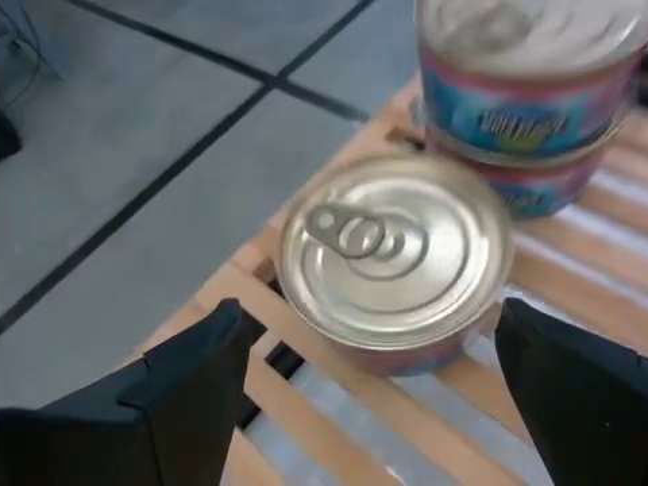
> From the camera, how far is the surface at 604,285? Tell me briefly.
It's 0.179 m away.
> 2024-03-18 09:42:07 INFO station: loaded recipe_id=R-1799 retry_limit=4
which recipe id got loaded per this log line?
R-1799
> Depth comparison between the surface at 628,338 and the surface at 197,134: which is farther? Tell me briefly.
The surface at 197,134 sits farther back.
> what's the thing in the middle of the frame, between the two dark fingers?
It's a round metal can with a pull-tab lid.
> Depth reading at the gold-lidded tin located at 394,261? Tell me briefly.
Roughly 0.144 m from the viewpoint.
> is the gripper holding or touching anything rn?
Doesn't look like it, fingers are open
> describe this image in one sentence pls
A wrist camera looks down at metal cans on a slatted wooden surface, with dark gripper fingers at the bottom corners and a grey floor with black lines behind.
